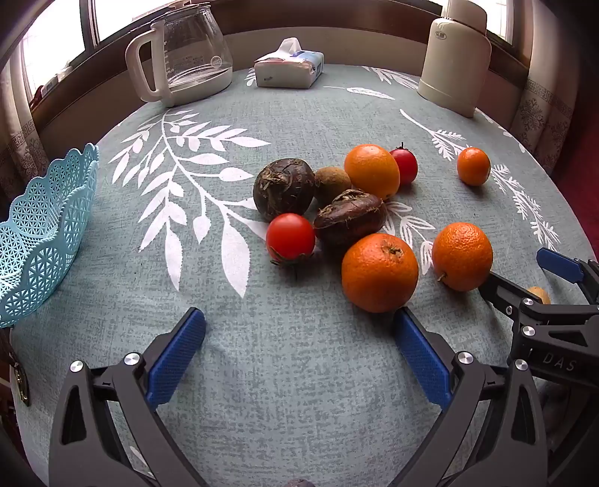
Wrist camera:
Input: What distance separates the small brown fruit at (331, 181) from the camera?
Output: 0.144 m.
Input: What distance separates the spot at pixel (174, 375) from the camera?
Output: 0.073 m.
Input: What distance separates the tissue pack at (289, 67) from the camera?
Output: 0.277 m.
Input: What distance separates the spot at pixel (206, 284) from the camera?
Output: 0.124 m.
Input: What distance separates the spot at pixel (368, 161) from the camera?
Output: 0.140 m.
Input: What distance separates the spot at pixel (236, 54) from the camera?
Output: 0.417 m.
